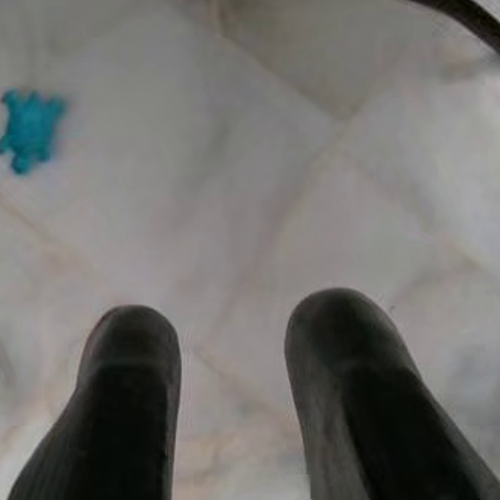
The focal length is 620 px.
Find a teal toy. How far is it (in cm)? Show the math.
Pixel: (32, 115)
Endpoints: (16, 172), (36, 93)
Apparent span = sqrt((36 - 16)^2 + (172 - 93)^2) = 81 px
True span: about 9.2 cm
Distance from the camera = focal length * true span / apparent span = 620 * 9.2 / 81 = 70.4 cm
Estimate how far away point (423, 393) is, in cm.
7.4
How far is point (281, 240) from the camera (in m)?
0.670
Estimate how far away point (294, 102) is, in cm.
67.4
